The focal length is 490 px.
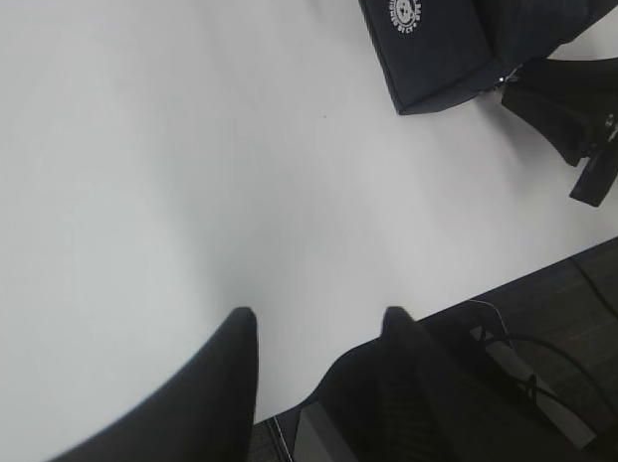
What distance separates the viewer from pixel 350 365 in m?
0.406

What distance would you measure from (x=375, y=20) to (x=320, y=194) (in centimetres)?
14.4

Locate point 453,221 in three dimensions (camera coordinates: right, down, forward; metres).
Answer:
(0.123, -0.009, 0.419)

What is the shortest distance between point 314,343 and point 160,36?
27.4 cm

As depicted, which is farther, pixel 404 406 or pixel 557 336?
pixel 557 336

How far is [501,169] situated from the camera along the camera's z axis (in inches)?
16.77

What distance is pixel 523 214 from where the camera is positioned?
16.88 inches

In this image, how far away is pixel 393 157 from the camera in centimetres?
41.2

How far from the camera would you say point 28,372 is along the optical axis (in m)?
0.369

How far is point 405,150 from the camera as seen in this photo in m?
0.413

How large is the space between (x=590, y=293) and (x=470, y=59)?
1238 millimetres

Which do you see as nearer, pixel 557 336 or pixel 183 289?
pixel 183 289

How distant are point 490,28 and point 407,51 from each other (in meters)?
0.081

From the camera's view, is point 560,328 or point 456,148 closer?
point 456,148

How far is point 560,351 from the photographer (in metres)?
1.312

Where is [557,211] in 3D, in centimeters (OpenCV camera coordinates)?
(21.9, -1.8, 43.3)

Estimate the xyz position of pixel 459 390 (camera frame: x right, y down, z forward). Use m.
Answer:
(0.025, 0.026, 0.083)

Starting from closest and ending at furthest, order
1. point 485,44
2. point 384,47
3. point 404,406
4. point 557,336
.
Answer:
point 404,406, point 485,44, point 384,47, point 557,336

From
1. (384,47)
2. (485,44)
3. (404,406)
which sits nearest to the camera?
(404,406)

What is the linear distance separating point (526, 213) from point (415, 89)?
0.154 m

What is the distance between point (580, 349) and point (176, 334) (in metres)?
1.266

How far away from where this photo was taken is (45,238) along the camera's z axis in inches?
14.61

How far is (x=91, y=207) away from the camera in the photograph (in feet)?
1.233
